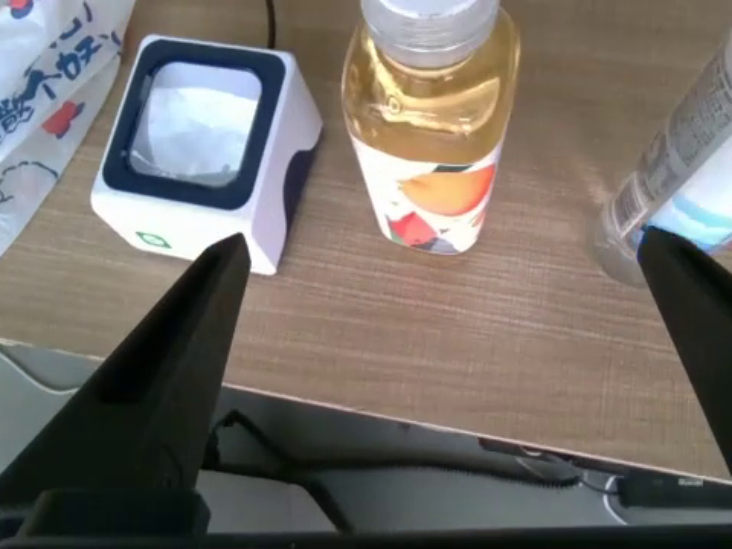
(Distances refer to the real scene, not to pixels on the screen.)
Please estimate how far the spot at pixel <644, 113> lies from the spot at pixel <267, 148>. Looks like 23.9cm.
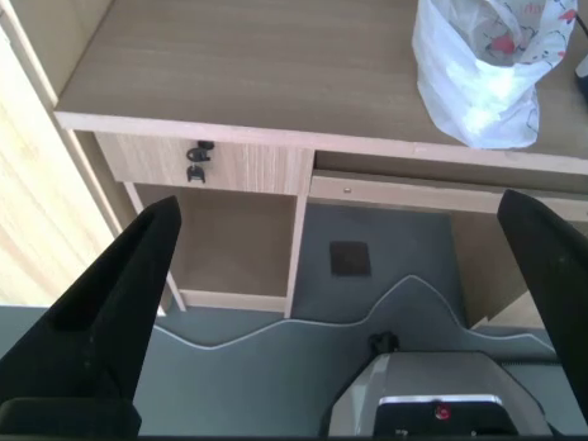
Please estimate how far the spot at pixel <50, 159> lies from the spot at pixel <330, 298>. Looks like 79.4cm.
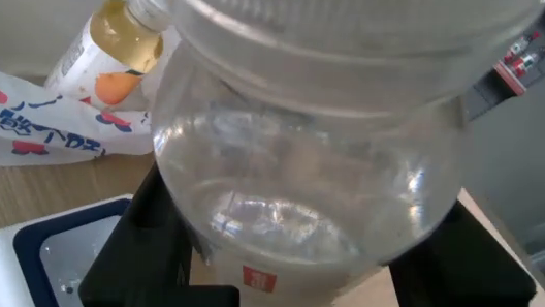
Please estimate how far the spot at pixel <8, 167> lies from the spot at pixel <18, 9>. Looks like 17.0cm.
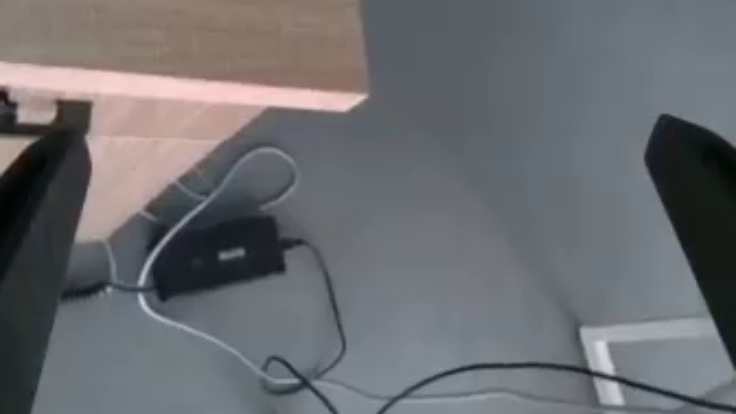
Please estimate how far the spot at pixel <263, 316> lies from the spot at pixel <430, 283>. Looks like 34.3cm.
